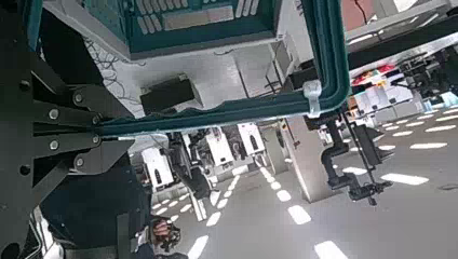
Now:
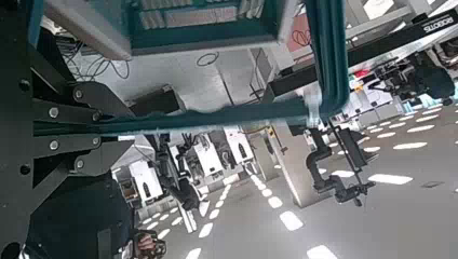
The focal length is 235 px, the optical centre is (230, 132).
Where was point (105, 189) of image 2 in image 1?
[124, 174]
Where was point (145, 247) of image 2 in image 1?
[160, 233]
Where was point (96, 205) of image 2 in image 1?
[116, 190]
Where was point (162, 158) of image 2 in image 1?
[175, 146]
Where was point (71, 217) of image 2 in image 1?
[92, 200]
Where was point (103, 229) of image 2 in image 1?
[121, 213]
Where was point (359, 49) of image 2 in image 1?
[384, 42]
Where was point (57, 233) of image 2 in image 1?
[79, 215]
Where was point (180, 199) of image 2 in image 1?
[192, 187]
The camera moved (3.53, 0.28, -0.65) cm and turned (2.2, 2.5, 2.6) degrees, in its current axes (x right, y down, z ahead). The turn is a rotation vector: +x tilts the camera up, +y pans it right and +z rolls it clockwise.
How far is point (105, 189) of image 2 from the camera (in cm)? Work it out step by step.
In image 1: (124, 174)
Lens distortion: small
Without the rotation = (124, 174) rotated by (-2.2, -2.5, -2.6) degrees = (113, 190)
Parallax in x = 113 - 105 = 8 px, too small to triangulate
Depth by eye ≈ 91.6 cm
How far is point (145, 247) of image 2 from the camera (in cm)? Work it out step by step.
In image 1: (160, 233)
Lens distortion: small
Without the rotation = (160, 233) rotated by (-2.2, -2.5, -2.6) degrees = (152, 249)
Parallax in x = 152 - 145 = 7 px, too small to triangulate
Depth by eye ≈ 102.7 cm
